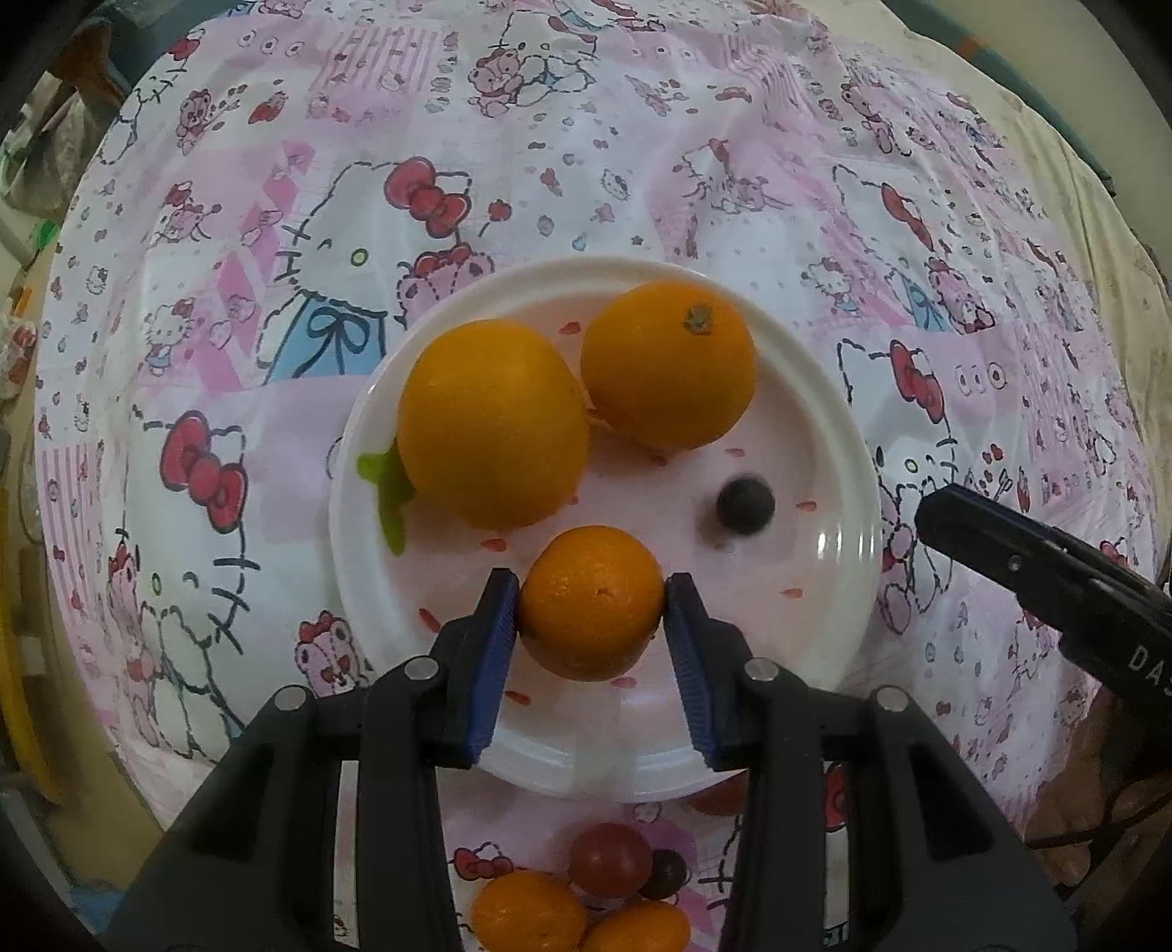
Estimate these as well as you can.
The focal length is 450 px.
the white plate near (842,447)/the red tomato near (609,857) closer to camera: red tomato
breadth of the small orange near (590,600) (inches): 1.4
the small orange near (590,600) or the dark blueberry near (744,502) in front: small orange
